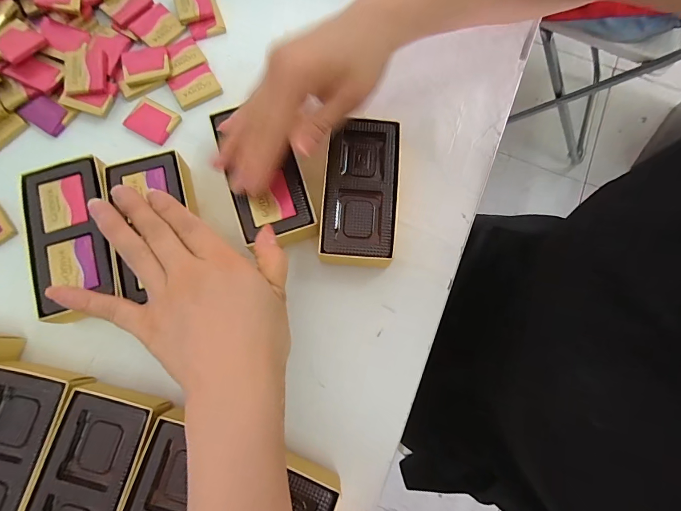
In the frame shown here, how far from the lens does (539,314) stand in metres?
0.342

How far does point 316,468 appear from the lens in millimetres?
240

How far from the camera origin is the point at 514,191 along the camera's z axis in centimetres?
110.4

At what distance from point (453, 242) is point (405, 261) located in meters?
0.044

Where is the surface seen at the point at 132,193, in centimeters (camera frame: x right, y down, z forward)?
(-14.3, -4.3, 24.5)

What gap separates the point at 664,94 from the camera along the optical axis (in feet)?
3.787

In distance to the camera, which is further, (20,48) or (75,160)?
(20,48)

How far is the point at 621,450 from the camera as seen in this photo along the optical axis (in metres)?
0.239

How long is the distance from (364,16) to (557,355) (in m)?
0.306

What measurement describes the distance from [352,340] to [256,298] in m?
0.087

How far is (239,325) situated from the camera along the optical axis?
0.214 metres

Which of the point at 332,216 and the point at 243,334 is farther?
the point at 332,216

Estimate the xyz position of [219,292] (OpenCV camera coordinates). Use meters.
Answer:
(-0.074, 0.023, 0.218)

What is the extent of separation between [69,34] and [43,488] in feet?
1.177

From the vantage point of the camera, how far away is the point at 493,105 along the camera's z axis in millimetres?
327

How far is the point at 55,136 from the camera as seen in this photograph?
0.306 meters

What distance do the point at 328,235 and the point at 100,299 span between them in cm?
15.2

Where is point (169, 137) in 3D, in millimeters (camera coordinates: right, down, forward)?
(-148, -102, 308)

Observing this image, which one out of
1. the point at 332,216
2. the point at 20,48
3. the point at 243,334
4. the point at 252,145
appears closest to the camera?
the point at 243,334

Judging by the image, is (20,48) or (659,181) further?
(20,48)

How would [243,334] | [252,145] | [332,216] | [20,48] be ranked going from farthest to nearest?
[20,48]
[332,216]
[252,145]
[243,334]

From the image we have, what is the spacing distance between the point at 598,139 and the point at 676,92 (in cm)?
32.8

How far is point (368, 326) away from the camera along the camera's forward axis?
277 millimetres
